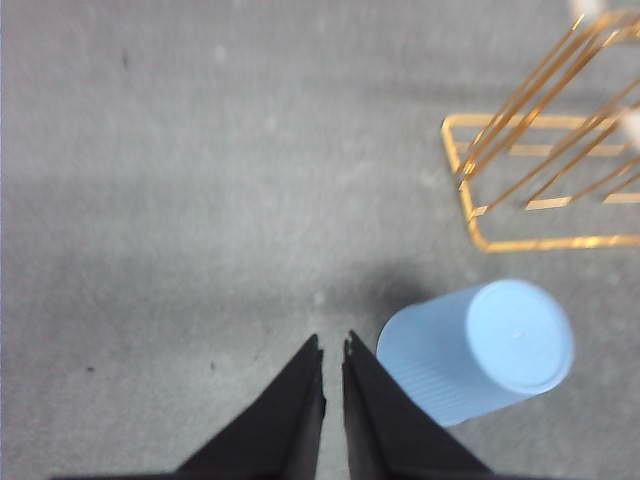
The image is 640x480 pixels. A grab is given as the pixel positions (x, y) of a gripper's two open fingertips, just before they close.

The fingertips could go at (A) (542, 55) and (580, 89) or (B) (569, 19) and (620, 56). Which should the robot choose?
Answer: A

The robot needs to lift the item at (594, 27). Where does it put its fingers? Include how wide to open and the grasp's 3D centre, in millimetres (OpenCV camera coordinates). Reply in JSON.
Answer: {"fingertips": [[537, 52], [585, 92]], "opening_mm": 39, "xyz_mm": [142, -104, 285]}

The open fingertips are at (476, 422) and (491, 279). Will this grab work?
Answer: Yes

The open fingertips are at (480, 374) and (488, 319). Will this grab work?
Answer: No

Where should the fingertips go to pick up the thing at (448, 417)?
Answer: [[448, 278], [512, 425]]

